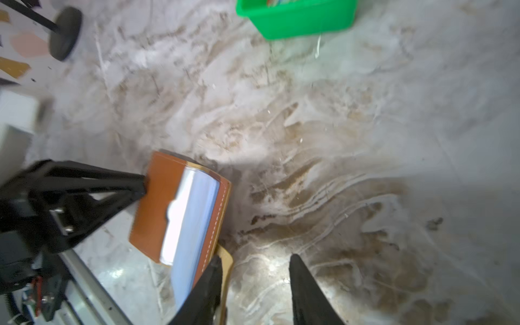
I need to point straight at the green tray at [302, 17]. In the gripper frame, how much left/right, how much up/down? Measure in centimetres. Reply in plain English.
Shift 3.4cm to the right and 11.7cm up.
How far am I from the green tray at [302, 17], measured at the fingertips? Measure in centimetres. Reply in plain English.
About 16.2cm from the green tray at [302, 17].
